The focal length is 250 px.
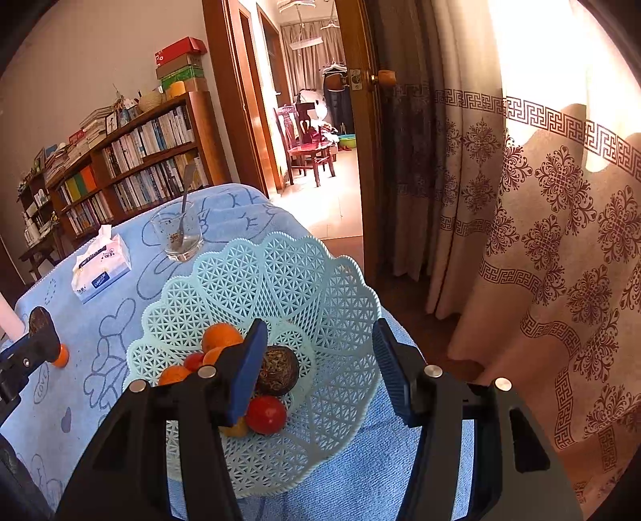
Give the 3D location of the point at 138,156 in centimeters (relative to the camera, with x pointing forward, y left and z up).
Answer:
(103.8, 103.2, 60.9)

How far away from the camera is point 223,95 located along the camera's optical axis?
1.03 meters

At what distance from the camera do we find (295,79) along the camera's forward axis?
3854mm

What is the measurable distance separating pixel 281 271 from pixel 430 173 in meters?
0.83

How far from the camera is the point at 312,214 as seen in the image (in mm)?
2104

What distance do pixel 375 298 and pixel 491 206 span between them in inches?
28.42

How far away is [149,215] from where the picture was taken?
44.3 centimetres

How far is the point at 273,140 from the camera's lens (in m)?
2.22

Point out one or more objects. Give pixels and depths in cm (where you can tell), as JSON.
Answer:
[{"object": "glass", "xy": [176, 234]}, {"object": "basket", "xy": [341, 288], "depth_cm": 18.4}, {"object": "loose orange", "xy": [61, 357]}]

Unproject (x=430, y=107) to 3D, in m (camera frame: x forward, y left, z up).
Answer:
(0.675, -0.395, 0.544)

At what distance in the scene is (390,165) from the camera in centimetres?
88.2

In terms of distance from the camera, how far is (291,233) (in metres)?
0.31

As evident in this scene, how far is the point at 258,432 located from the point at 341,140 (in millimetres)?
4250

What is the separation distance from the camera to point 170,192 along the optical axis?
3.917 ft

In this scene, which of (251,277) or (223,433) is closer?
(223,433)

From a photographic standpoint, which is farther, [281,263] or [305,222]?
[305,222]

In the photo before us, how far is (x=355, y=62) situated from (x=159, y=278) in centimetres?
60.1

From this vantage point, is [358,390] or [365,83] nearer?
[358,390]
